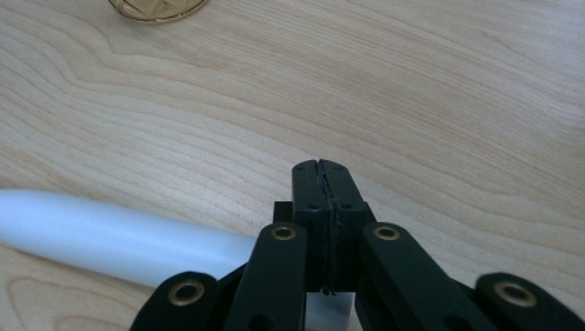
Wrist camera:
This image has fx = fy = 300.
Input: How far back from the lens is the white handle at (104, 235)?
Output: Roughly 11.4 cm from the viewpoint.
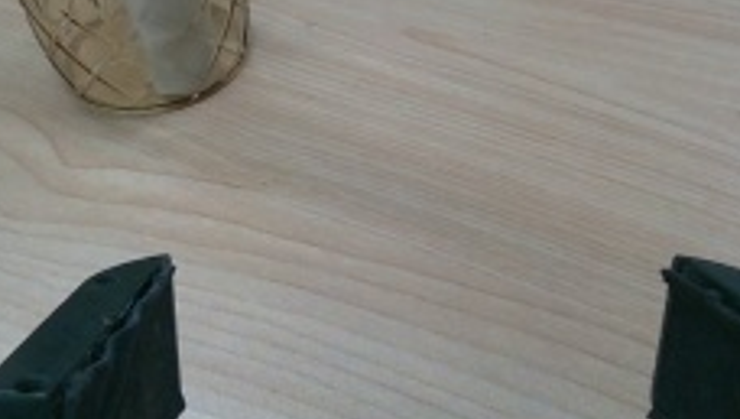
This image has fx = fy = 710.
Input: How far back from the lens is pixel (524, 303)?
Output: Roughly 18.4 cm from the viewpoint.
